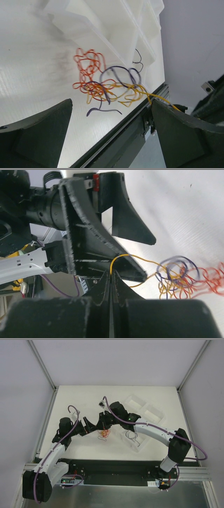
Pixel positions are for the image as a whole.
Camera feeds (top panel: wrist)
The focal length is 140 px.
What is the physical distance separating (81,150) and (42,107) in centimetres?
13.4

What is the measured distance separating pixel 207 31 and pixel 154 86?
0.380m

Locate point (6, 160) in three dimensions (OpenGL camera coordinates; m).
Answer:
(-0.048, -0.034, -0.062)

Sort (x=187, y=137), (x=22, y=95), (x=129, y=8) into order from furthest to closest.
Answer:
(x=129, y=8) > (x=22, y=95) > (x=187, y=137)

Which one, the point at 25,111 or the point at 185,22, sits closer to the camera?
the point at 25,111

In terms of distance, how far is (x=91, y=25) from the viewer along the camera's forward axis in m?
0.215

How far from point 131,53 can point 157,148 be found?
57.0 centimetres

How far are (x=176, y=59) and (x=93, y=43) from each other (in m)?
0.662

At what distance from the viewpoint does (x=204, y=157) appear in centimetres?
6.5

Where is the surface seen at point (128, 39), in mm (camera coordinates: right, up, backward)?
(37, 114, -332)

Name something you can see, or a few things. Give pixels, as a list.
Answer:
- yellow wire [158, 96]

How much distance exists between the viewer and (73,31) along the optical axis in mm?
238

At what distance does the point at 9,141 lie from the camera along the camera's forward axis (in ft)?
0.197

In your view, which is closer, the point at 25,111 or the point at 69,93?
the point at 25,111

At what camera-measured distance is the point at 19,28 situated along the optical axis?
0.202 meters

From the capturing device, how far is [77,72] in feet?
0.955

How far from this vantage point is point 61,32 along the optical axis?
25.7cm

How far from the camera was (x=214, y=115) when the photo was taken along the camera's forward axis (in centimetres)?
11.5
